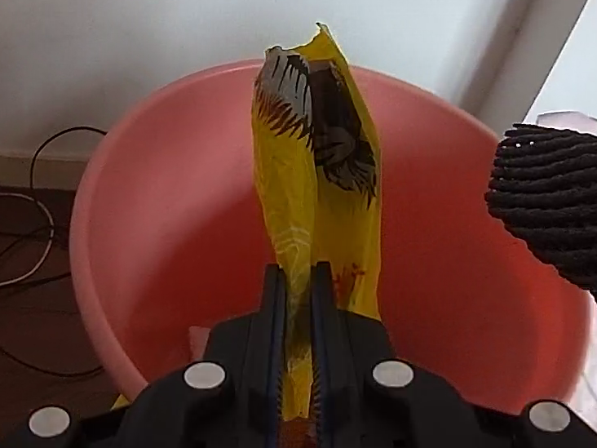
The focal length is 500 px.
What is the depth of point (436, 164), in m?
0.283
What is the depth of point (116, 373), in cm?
13.3
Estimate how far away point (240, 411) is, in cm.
7.4
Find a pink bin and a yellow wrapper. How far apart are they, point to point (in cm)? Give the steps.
Pink bin: at (169, 238), depth ≈ 27.1 cm
Yellow wrapper: at (313, 131), depth ≈ 12.9 cm
Difference across the image ≈ 9.3 cm
Depth difference = 27.1 − 12.9 = 14.2 cm
Total distance = √(difference across the image² + depth difference²) = √(9.3² + 14.2²) = 17.0 cm
